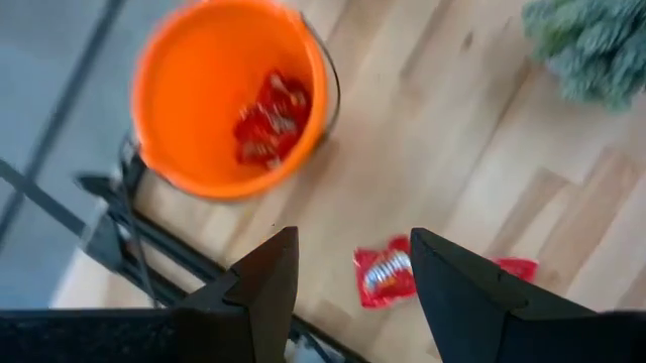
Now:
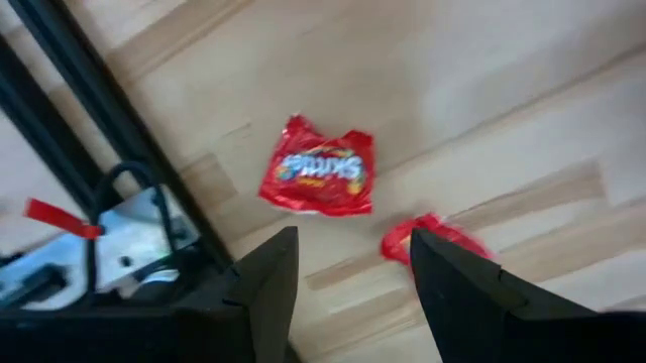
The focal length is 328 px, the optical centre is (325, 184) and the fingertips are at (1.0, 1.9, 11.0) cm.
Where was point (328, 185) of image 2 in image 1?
[398, 278]
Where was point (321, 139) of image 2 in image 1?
[377, 254]
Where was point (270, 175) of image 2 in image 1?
[362, 292]
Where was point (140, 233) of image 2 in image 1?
out of view
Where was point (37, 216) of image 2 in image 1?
out of view
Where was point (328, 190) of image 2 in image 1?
[400, 280]
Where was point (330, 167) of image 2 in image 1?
[391, 267]
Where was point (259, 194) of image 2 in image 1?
[363, 306]
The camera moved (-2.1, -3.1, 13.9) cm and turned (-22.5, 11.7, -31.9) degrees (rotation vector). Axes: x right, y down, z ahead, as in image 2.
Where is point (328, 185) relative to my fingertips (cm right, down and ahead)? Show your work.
Same point in image 1: (398, 278)
Lens distortion: small
Corrected for the turn = (398, 278) rotated by (22.5, -11.7, 31.9) degrees = (308, 157)
Parallax in y = 157 − 185 = -28 px
Pixels from centre = 157 − 184 = -27 px
Depth = (focal length × move down − pixels from centre × move ahead) / parallax = (328 × (-3.1) − (-27) × 13.9) / (-28) = (-1016.8 − (-375.3)) / (-28) = -641.5 / (-28) = 22.9 cm
Right of the camera = (x − centre x) × depth / focal length = (328 − 325) × 22.9 / 328 = 0.2 cm
Down from the camera = (y − centre y) × depth / focal length = (185 − 184) × 22.9 / 328 = 0.1 cm
Offset = (right, down, depth) − fingertips = (0.2, 0.1, 22.9) − (1.0, 1.9, 11.0) = (-0.8, -1.8, 11.9) cm
If I closed now, would that point be between the fingertips? no
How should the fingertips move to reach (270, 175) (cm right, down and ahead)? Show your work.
Same point in image 1: (362, 292)
Lens distortion: small
Corrected for the turn = (362, 292) rotated by (22.5, -11.7, 31.9) degrees = (271, 151)
Parallax in y = 151 − 175 = -24 px
Pixels from centre = 151 − 184 = -33 px
Depth = (focal length × move down − pixels from centre × move ahead) / parallax = (328 × (-3.1) − (-33) × 13.9) / (-24) = (-1016.8 − (-458.7)) / (-24) = -558.1 / (-24) = 23.3 cm
Right of the camera = (x − centre x) × depth / focal length = (270 − 325) × 23.3 / 328 = -3.9 cm
Down from the camera = (y − centre y) × depth / focal length = (175 − 184) × 23.3 / 328 = -0.6 cm
Offset = (right, down, depth) − fingertips = (-3.9, -0.6, 23.3) − (1.0, 1.9, 11.0) = (-4.9, -2.5, 12.3) cm
If I closed now, would that point be between the fingertips? no
